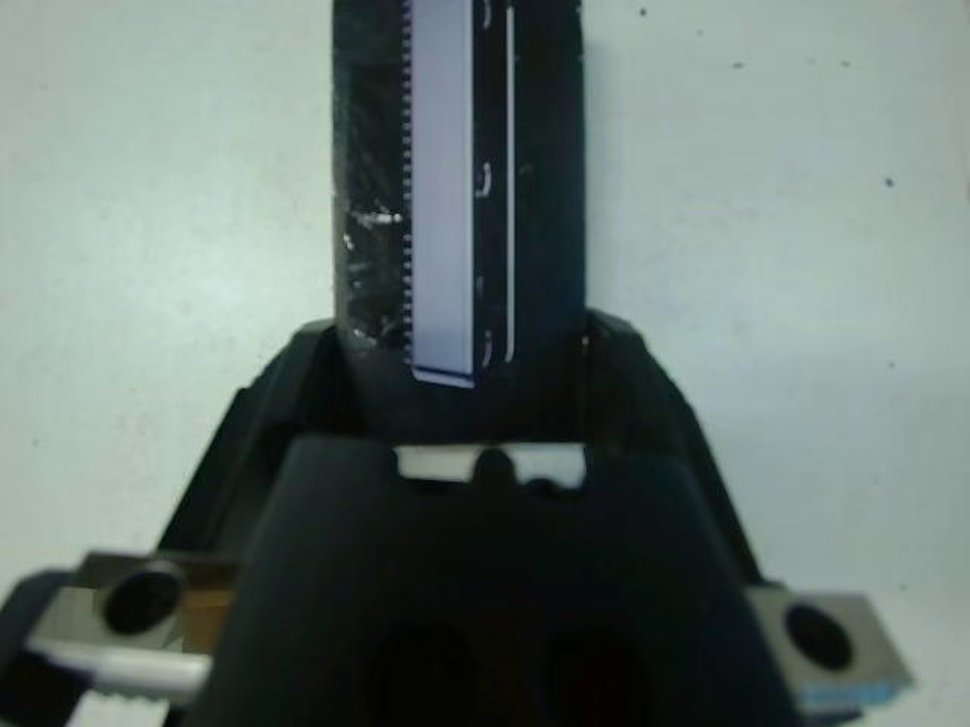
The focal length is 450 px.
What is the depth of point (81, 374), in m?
0.11
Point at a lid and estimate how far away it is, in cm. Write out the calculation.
Pixel: (455, 184)
Edge pixels: (335, 200), (584, 200)
Apparent size = 584 - 335 = 249 px
Real size: about 5.6 cm
Depth = focal length * real size / apparent size = 450 * 5.6 / 249 = 10.1 cm
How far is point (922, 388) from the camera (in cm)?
12.8
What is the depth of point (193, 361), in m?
0.11
